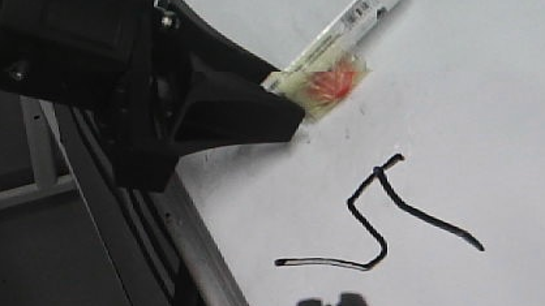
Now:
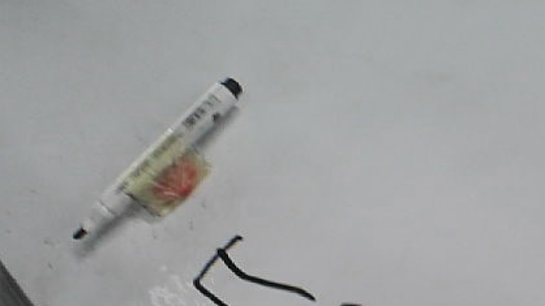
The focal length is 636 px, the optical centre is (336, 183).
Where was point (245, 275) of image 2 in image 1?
[403, 204]
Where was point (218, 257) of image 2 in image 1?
[375, 176]
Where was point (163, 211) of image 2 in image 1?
[318, 113]
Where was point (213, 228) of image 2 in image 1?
[371, 140]
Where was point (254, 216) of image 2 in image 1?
[420, 133]
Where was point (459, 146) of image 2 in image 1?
out of view
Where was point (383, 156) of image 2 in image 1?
out of view
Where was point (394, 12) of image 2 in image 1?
out of view
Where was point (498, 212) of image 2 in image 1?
out of view
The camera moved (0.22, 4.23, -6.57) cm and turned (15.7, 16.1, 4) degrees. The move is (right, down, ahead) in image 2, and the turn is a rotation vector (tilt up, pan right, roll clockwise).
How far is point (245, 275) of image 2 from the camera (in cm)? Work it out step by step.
Same point in image 1: (403, 204)
Lens distortion: small
Corrected for the turn = (403, 204) rotated by (-15.7, -16.1, -4) degrees = (229, 388)
Disparity in y = 388 − 275 = 113 px
Pixels from centre = 388 − 183 = 205 px
Depth = (focal length × move down − pixels from centre × move ahead) / disparity = (636 × 4.23 − 205 × (-6.57)) / 113 = (2690.28 − (-1346.85)) / 113 = 4037.13 / 113 = 35.7 cm
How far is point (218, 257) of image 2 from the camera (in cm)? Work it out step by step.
Same point in image 1: (375, 176)
Lens distortion: small
Corrected for the turn = (375, 176) rotated by (-15.7, -16.1, -4) degrees = (197, 361)
Disparity in y = 361 − 257 = 104 px
Pixels from centre = 361 − 183 = 178 px
Depth = (focal length × move down − pixels from centre × move ahead) / disparity = (636 × 4.23 − 178 × (-6.57)) / 104 = (2690.28 − (-1169.46)) / 104 = 3859.74 / 104 = 37.1 cm
